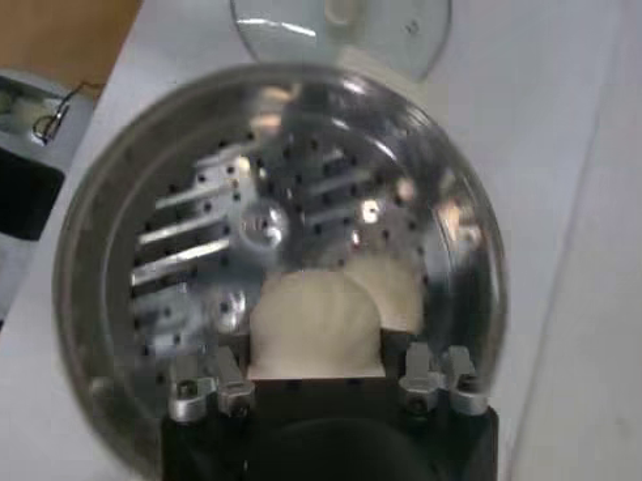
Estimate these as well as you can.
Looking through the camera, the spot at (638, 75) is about 23.9 inches away.
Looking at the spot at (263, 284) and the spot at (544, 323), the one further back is the spot at (544, 323).
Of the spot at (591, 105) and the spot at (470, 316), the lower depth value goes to the spot at (470, 316).
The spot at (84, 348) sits 10.7 inches from the camera.
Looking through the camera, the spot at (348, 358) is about 8.7 inches away.
